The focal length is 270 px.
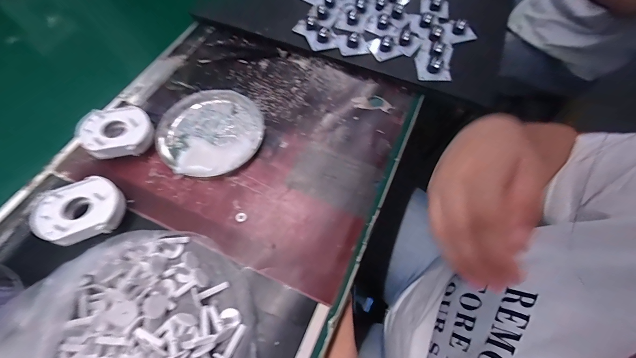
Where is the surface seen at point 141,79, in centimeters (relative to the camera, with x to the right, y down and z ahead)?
(-25.7, -14.5, 39.4)

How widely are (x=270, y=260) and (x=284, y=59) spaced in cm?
30.0

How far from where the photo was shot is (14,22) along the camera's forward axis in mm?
551

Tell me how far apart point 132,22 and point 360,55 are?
74.6 centimetres

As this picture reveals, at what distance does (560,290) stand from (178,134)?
0.416 meters

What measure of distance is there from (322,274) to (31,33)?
0.799 meters

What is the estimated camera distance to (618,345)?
0.158 metres

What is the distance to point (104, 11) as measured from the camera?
71.2 cm

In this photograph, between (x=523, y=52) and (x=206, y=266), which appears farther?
(x=523, y=52)

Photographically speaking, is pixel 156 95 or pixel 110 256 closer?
pixel 110 256

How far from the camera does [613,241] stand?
184 millimetres

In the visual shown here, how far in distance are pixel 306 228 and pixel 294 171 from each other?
0.242 ft

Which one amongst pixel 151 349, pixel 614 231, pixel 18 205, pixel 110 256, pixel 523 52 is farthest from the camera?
pixel 523 52

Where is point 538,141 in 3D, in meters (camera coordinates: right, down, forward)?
(0.238, -0.041, 0.290)

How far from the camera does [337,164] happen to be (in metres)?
0.336

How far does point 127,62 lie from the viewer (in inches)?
30.96

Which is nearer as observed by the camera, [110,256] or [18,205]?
[110,256]

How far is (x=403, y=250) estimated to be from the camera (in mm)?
473

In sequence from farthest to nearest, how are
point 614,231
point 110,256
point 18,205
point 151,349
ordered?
point 18,205 > point 110,256 > point 151,349 > point 614,231

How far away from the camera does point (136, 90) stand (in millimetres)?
385

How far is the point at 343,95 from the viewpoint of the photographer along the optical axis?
1.265 ft

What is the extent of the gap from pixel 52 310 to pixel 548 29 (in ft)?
3.474

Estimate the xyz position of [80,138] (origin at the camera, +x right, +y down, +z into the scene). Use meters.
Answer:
(-0.263, -0.045, 0.298)
